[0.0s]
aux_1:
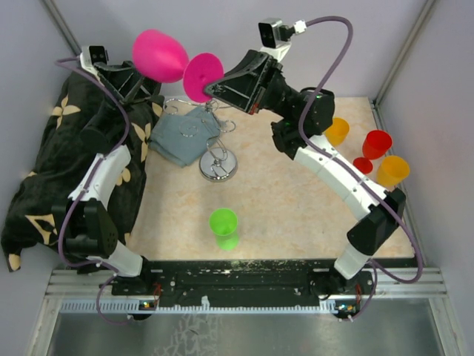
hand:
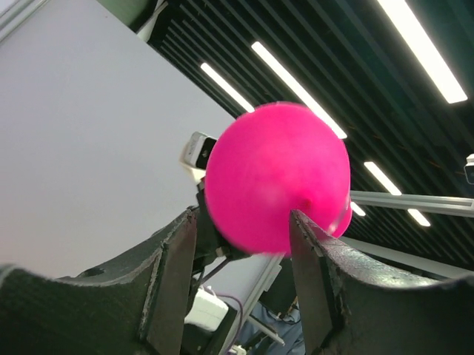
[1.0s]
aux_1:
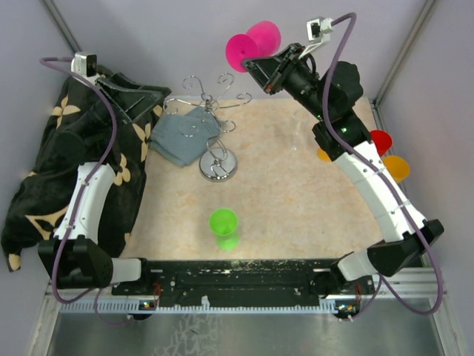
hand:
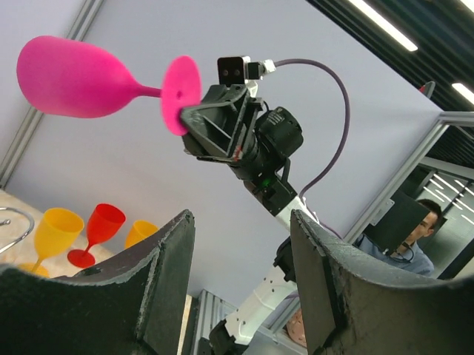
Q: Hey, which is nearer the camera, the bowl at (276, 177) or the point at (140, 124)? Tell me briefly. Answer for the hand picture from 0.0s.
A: That would be the bowl at (276, 177).
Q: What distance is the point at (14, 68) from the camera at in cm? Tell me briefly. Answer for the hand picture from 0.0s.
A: Looks like 71.3 centimetres.
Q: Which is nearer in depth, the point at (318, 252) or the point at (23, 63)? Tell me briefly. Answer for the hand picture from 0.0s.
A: The point at (318, 252) is in front.
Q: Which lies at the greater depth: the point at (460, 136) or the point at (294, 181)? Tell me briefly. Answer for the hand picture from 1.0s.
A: The point at (460, 136) is farther.
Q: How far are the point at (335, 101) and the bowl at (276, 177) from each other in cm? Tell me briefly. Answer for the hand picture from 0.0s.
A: About 254.6 centimetres, straight-line.
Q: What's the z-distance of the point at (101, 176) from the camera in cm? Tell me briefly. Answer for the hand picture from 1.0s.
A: It's 90.1 centimetres away.
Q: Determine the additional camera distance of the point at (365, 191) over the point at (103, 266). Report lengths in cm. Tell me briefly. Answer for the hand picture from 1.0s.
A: The gap is 86.7 centimetres.
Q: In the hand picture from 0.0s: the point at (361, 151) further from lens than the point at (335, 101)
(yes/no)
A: yes
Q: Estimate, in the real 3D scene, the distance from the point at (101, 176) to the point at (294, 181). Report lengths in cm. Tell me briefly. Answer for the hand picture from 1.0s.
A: Approximately 60.6 centimetres.
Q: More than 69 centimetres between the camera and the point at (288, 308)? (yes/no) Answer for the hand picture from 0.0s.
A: yes
